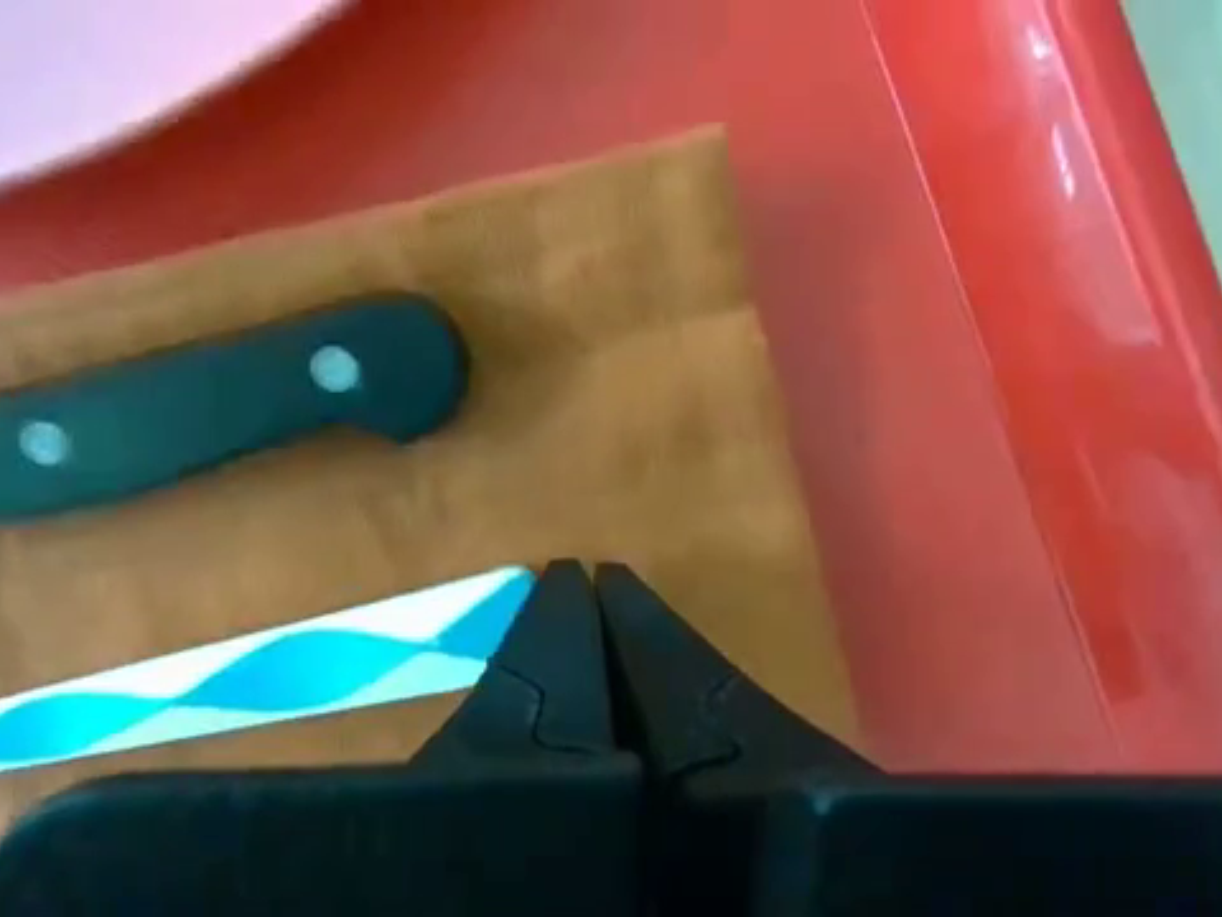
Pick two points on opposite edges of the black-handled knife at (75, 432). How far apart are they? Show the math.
Physical size ≈ 1.7 cm
Opposite edges: (62, 381), (94, 504)
Size in pixels = √((94 − 62)² + (504 − 381)²) = 127 px
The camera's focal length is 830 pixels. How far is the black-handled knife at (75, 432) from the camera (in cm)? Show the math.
Depth = focal length × physical size ÷ size in pixels = 830 × 1.7 ÷ 127 = 11.1 cm
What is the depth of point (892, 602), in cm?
12.6
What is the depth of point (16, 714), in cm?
11.5
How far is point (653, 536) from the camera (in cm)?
11.8
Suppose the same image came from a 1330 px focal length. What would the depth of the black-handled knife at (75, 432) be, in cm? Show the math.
Depth = focal length × physical size ÷ size in pixels = 1330 × 1.7 ÷ 127 = 17.8 cm
